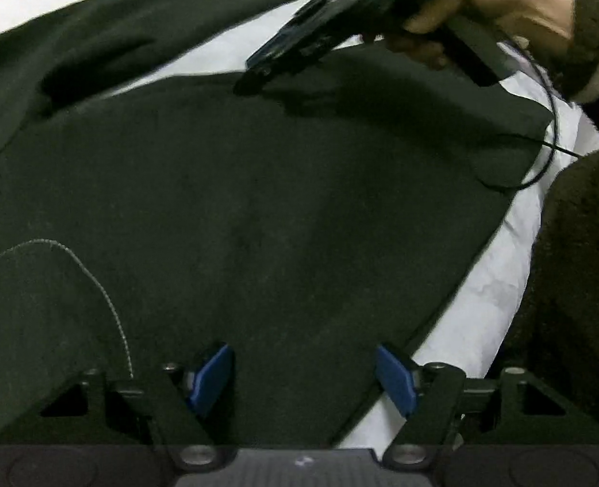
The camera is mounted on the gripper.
Operator: Measure the straight-line distance from the spot at (400, 88) to the spot at (488, 108). Give it in cm.
Robot: 12.0cm.
Operator: What's the z-distance of the spot at (275, 263) from the camera? Give it in cm.
Robot: 18.0cm.
Operator: Tell me how much more distant the spot at (400, 88) is than the spot at (186, 424). Give it in cm.
Robot: 23.5cm.
Operator: Depth reading at the spot at (328, 121)? Give it in cm.
Robot: 25.1cm.
Operator: What's the camera depth reading for the spot at (283, 345)? Give it in cm.
Robot: 16.0cm.
Operator: Which one is deeper in the image, the spot at (407, 249) or the spot at (488, 108)?
Robot: The spot at (488, 108).
